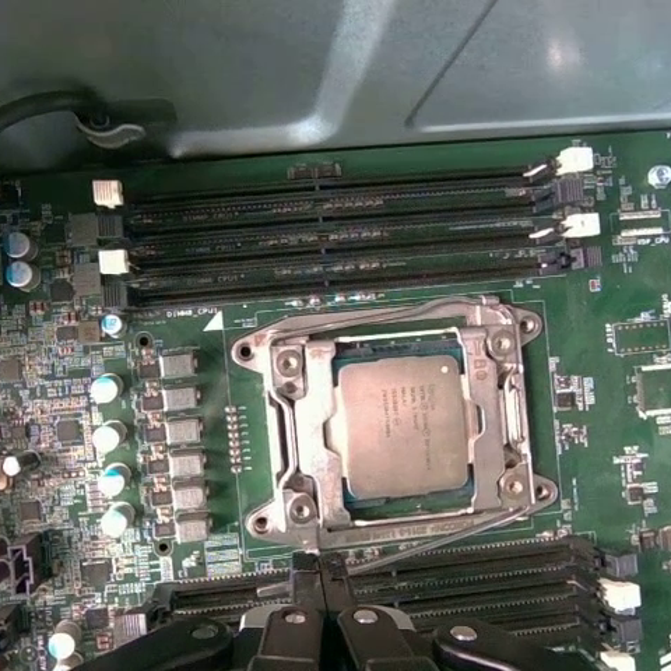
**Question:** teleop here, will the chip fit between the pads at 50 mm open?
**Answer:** Yes.

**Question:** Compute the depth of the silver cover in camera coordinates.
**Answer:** I'd estimate 173 mm.

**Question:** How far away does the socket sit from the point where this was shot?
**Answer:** Looks like 176 mm.

